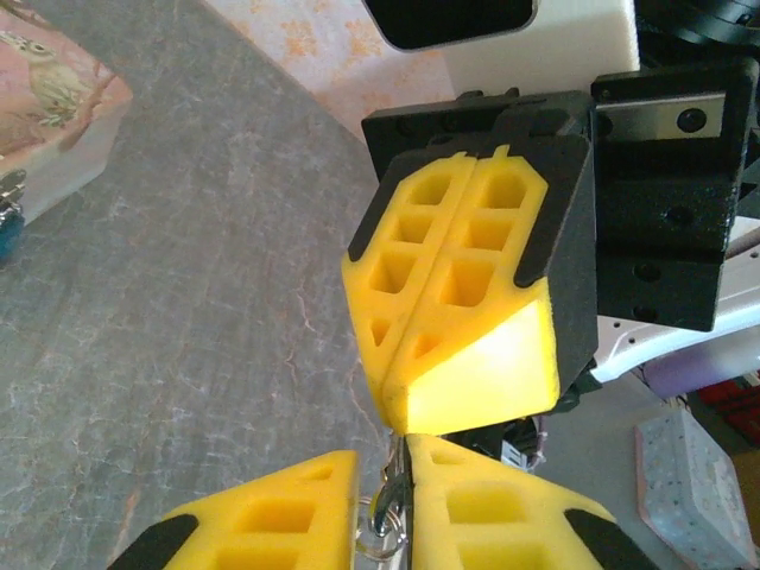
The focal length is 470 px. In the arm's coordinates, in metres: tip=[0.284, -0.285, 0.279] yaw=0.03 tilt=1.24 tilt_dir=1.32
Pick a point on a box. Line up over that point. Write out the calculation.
Box: at (48, 107)
Going straight down, the gripper lands at: (380, 459)
Offset right in the picture ≈ -0.132 m
Offset up in the picture ≈ 0.242 m
Picture right, in the arm's axes = (cos(yaw), sin(yaw)) = (cos(0.03), sin(0.03)) = (1.000, 0.030)
Picture up, in the arm's axes = (-sin(yaw), cos(yaw)) = (-0.030, 1.000)
Move = offset right × picture right + offset up × picture up = -0.132 × (1.000, 0.030) + 0.242 × (-0.030, 1.000) = (-0.139, 0.238) m
Goal = tip + move = (0.284, -0.285) + (-0.139, 0.238) = (0.145, -0.047) m
Distance to move = √((-0.139)² + 0.238²) = 0.276 m
Lined up before moving (within 0.02 m)? 0.276 ≥ 0.02, so no
